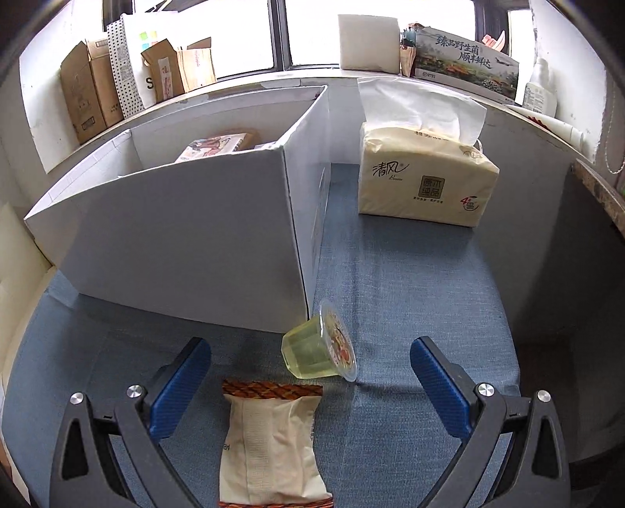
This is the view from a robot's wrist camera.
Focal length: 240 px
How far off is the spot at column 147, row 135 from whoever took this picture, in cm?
The estimated depth of the spot at column 147, row 135 from the camera is 24.0 centimeters.
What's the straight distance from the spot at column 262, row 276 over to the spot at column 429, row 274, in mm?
A string stretched from the spot at column 262, row 276 to the spot at column 429, row 274 would measure 139 millimeters.
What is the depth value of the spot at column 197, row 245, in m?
The camera is separated from the spot at column 197, row 245 by 0.098 meters.
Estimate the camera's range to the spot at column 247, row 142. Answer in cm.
In camera coordinates, the spot at column 247, row 142 has a depth of 22.2 centimeters.
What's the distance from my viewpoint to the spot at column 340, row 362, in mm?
The camera sees the spot at column 340, row 362 at a depth of 111 millimeters.
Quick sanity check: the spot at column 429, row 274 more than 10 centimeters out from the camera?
yep
